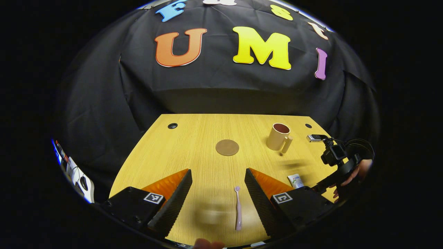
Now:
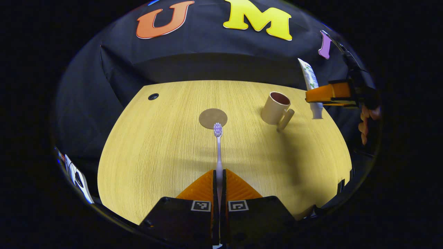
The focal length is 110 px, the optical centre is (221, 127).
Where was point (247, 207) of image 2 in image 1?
on the gripper
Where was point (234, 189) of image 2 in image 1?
on the gripper
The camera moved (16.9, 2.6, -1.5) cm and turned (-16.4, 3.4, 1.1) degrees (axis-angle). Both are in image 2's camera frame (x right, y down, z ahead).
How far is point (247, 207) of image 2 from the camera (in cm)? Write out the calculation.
Same point in image 1: it moves with the camera, so can't triangulate
Estimated depth: about 6.0 cm
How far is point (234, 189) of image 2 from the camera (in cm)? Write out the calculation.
Same point in image 1: it moves with the camera, so can't triangulate
Estimated depth: about 9.6 cm
